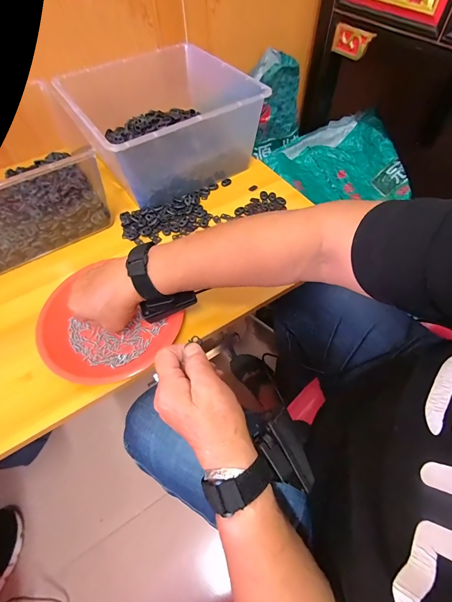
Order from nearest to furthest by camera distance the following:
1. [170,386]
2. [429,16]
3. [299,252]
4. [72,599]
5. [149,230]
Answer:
1. [170,386]
2. [299,252]
3. [149,230]
4. [429,16]
5. [72,599]

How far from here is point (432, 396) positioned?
20.6 cm

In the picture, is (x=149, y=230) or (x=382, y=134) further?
(x=382, y=134)

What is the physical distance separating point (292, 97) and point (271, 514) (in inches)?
36.85

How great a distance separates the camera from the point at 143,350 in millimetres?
393

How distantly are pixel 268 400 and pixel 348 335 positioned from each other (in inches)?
16.28

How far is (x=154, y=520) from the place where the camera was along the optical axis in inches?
27.57

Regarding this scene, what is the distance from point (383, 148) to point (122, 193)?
2.532 feet

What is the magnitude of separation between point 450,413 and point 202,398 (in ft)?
0.565

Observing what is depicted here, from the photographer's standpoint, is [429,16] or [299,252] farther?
[429,16]

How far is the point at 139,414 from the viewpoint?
1.206ft

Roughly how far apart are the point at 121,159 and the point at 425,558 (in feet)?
1.813

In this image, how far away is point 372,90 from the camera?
79.2 cm

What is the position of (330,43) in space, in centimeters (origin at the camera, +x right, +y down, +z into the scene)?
(27.3, -67.4, 76.4)

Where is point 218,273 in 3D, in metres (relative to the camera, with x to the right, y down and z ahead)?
(-0.008, -0.030, 0.314)

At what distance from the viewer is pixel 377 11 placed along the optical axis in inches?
24.52

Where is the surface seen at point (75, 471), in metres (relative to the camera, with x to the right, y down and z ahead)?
(-0.382, 0.433, 0.741)

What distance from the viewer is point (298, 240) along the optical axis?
0.277 meters

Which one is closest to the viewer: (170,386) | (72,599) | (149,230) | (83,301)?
(170,386)

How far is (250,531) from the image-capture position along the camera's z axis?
0.221m

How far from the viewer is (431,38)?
0.572m

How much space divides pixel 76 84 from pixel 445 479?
2.530ft

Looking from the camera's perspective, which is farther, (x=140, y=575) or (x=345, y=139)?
(x=345, y=139)
